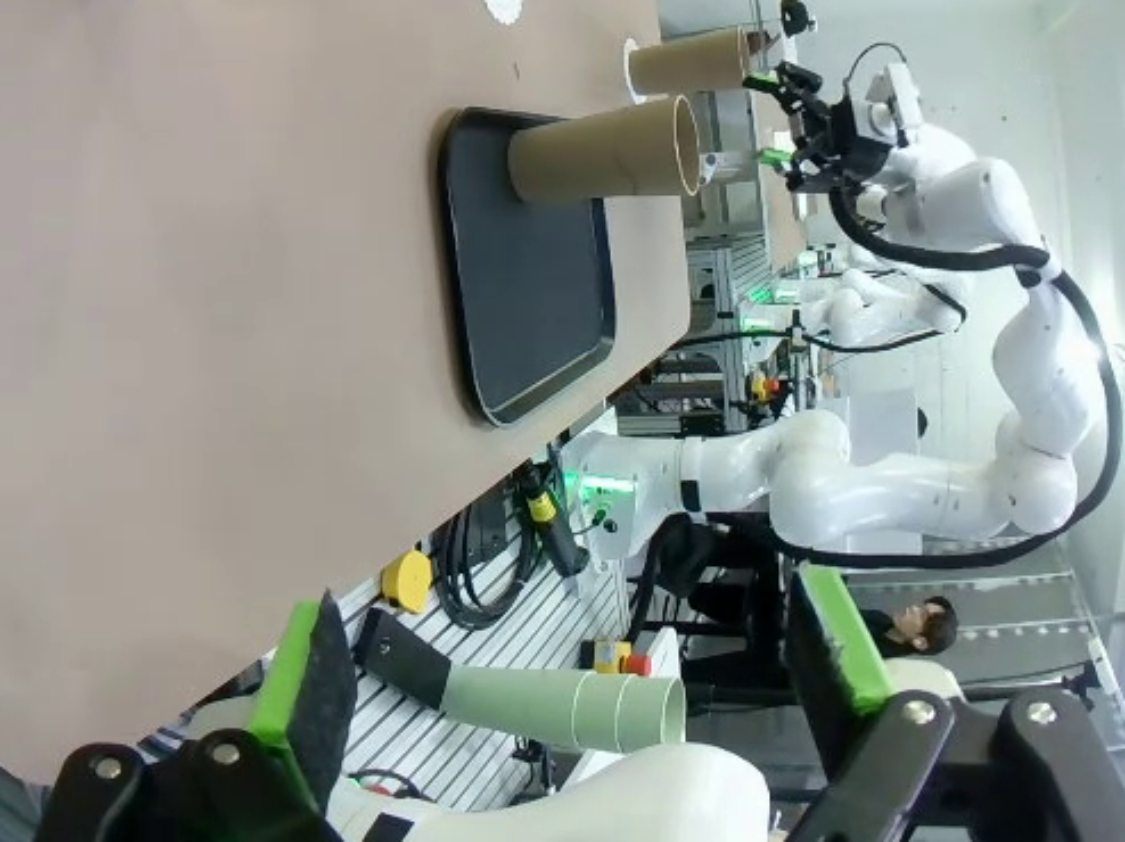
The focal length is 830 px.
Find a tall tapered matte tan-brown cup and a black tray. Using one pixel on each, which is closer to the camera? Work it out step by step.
Tall tapered matte tan-brown cup: pixel (631, 151), depth ≈ 67.2 cm
Black tray: pixel (529, 269), depth ≈ 75.6 cm
Comparison: 67.2 < 75.6
Closer to the camera: tall tapered matte tan-brown cup
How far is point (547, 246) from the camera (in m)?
0.795
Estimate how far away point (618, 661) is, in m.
1.171
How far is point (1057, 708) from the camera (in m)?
0.083
